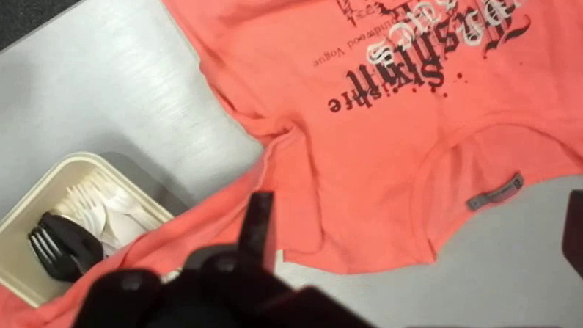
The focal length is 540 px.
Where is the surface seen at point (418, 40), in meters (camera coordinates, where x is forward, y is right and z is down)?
(0.489, 0.118, -0.114)

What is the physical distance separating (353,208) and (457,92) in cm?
15.0

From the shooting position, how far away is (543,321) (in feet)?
1.99

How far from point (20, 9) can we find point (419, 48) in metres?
1.19

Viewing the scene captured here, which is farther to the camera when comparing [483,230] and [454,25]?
[483,230]

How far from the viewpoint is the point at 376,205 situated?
0.53 m

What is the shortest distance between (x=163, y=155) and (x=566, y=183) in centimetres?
41.2

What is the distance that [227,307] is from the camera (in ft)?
0.35

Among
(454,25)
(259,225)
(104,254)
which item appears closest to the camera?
(259,225)

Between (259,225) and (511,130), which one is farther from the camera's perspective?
(511,130)

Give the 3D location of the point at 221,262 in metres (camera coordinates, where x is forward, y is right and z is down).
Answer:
(0.117, -0.015, 0.021)

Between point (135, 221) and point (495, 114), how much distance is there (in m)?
0.36

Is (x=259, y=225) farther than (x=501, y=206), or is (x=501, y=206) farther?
(x=501, y=206)

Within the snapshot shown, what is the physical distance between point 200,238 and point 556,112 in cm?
35.5

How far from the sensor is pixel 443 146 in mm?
509

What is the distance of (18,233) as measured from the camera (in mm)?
521

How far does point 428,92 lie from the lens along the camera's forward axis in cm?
50.1

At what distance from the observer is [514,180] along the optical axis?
53.0 centimetres

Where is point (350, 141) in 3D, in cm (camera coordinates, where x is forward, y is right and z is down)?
(51.3, 5.7, -2.2)

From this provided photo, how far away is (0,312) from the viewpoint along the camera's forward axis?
55.7 cm

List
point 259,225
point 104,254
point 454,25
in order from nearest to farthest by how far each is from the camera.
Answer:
point 259,225 < point 454,25 < point 104,254

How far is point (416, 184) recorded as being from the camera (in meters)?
0.52

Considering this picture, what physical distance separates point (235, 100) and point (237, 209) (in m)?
0.10
